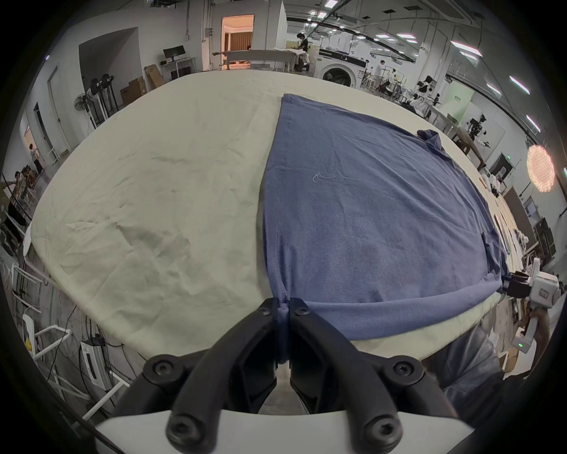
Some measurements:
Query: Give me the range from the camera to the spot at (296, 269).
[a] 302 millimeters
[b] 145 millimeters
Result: [b]
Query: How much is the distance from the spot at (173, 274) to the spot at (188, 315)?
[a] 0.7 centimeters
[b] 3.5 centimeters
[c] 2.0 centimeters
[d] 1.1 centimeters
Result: [b]
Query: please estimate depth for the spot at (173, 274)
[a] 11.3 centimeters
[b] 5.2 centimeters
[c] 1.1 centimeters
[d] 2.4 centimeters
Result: [a]
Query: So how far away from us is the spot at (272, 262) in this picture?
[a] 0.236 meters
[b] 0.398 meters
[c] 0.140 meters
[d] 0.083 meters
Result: [c]
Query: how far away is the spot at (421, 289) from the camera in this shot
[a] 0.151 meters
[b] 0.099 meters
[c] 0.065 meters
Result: [a]
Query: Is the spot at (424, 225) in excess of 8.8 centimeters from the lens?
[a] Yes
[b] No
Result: [a]
